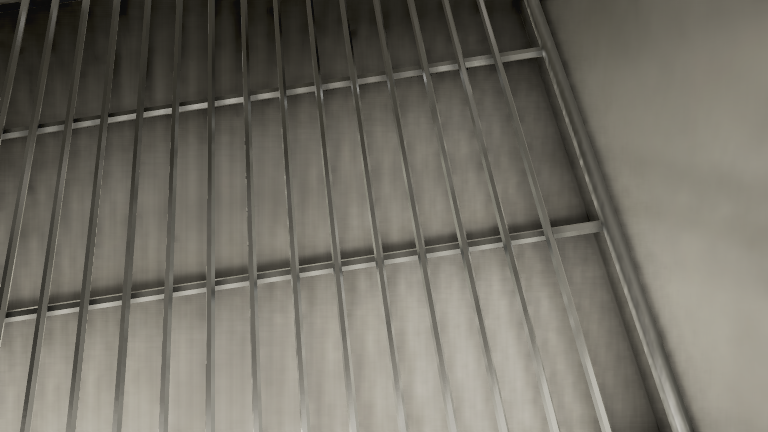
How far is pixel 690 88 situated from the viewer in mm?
155

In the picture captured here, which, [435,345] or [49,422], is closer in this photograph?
[435,345]

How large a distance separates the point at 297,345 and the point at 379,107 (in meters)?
0.149

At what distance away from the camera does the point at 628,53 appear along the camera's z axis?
7.39 inches

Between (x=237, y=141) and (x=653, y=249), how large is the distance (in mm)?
224

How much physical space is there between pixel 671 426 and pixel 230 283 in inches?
7.78

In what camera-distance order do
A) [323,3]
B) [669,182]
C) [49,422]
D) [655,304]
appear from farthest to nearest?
1. [323,3]
2. [49,422]
3. [655,304]
4. [669,182]

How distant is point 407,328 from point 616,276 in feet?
0.346

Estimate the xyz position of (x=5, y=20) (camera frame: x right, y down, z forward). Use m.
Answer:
(-0.266, -0.138, 0.327)

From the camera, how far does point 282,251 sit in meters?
0.249

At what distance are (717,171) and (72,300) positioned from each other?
29.5 centimetres

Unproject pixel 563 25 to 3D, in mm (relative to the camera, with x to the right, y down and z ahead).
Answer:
(94, -100, 243)

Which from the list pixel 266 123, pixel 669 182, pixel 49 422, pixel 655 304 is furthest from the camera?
pixel 266 123

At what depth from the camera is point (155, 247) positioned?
0.836 feet

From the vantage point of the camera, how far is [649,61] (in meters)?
0.175

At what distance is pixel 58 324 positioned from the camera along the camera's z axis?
24.2 centimetres

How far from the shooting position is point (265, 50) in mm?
302

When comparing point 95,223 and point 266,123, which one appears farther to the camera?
point 266,123

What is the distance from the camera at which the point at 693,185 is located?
0.161m

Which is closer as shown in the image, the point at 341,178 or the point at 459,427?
the point at 459,427

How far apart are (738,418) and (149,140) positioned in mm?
311

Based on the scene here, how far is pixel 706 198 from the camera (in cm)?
15.5

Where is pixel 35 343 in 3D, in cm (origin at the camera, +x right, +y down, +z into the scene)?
(-15.8, 5.8, 21.0)
